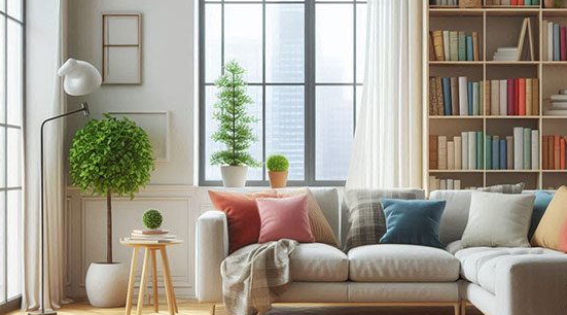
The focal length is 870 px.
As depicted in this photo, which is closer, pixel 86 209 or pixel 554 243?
pixel 554 243

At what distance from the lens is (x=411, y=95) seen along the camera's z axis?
259 inches

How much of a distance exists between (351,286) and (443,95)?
182 cm

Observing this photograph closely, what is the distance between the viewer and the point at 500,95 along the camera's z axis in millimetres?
6418

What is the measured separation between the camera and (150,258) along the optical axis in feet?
21.9

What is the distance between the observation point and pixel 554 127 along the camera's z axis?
6.58m

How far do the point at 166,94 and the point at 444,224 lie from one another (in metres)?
2.35

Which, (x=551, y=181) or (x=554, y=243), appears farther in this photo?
(x=551, y=181)

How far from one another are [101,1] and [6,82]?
1.15 meters

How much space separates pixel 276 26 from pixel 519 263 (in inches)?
132

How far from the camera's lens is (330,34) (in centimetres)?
694

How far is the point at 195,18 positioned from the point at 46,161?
1576mm

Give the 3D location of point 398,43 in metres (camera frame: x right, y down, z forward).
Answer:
(0.89, -0.87, 6.62)

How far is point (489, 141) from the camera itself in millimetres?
6419

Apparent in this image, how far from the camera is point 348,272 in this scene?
540cm

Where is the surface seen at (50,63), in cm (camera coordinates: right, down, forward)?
(-168, -68, 634)

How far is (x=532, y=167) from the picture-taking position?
21.0 feet

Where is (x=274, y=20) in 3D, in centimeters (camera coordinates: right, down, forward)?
(-7, -110, 695)

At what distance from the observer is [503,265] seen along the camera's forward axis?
14.3 feet

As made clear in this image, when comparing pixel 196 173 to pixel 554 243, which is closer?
pixel 554 243

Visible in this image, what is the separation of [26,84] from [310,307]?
2.57m
